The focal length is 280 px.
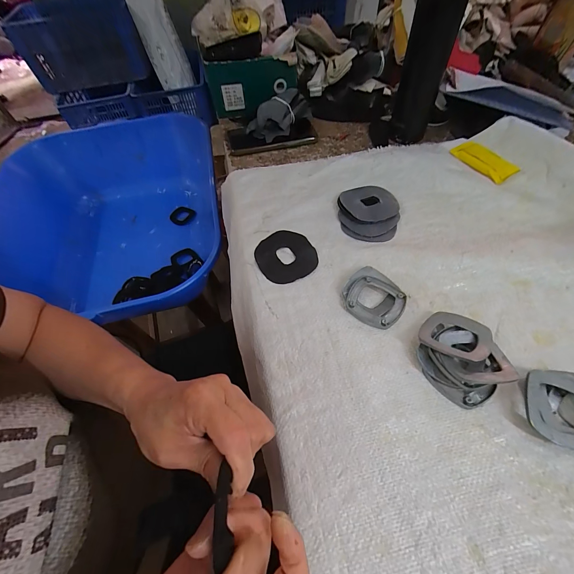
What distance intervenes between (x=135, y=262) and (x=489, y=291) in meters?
0.782

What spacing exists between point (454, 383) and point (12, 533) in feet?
1.118

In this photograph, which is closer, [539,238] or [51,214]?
[539,238]

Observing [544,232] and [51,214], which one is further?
[51,214]

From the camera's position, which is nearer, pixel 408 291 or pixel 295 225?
pixel 408 291

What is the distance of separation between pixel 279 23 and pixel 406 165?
0.478 meters

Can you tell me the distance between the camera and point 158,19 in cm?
129.2

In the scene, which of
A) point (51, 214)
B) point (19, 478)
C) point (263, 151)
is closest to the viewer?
point (19, 478)

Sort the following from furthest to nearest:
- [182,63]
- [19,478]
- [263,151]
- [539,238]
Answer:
[182,63] → [263,151] → [539,238] → [19,478]

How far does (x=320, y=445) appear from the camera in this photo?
25.5 centimetres

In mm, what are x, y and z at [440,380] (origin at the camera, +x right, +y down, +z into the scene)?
(150, 92, 276)

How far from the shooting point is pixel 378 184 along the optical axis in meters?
0.453

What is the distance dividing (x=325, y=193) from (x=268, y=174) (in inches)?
4.09

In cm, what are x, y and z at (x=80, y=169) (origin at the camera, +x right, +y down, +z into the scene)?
(-57.4, -32.7, 78.5)

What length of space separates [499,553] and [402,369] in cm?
14.4

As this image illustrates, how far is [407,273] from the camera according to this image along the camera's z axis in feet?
1.159

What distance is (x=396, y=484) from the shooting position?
237mm

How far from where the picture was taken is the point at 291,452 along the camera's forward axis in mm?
253

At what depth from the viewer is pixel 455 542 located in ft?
0.707

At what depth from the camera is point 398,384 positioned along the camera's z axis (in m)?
0.281

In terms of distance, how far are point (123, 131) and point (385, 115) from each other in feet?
2.306

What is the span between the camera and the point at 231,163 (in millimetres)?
513

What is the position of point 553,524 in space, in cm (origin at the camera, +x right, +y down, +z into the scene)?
(20.7, 18.5, 21.9)
